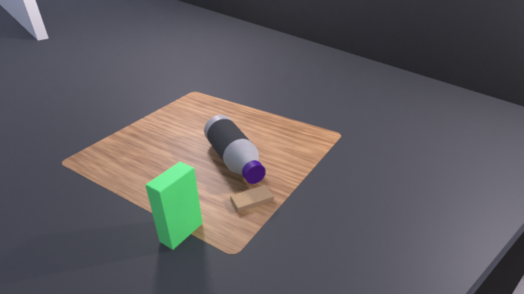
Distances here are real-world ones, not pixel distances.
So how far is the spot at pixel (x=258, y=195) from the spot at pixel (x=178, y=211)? approximately 11.7 cm
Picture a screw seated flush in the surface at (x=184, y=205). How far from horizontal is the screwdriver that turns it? approximately 0 degrees
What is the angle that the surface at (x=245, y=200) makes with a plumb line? approximately 89 degrees
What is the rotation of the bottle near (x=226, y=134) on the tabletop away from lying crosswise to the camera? approximately 63 degrees
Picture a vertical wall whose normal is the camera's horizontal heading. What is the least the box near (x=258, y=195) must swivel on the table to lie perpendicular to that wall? approximately 65 degrees
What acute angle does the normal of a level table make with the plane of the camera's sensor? approximately 33 degrees
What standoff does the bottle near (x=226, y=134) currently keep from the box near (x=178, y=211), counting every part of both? approximately 7.7 cm
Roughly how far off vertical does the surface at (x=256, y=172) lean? approximately 0 degrees
